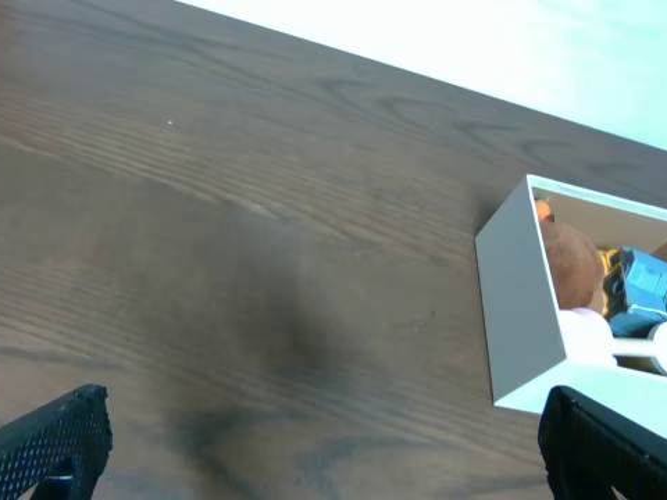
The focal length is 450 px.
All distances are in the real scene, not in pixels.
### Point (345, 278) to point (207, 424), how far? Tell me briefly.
Roughly 17.7 centimeters in a straight line.

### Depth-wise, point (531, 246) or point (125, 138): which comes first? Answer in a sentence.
The closer one is point (531, 246).

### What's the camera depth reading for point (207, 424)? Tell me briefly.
Around 32.6 centimeters.

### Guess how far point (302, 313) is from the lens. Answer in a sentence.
Point (302, 313) sits about 39.8 centimeters away.

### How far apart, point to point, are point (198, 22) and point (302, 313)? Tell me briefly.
Approximately 46.1 centimeters.

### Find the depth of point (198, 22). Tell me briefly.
61.9 centimeters or so.

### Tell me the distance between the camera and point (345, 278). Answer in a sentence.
It's about 43.0 centimeters away.

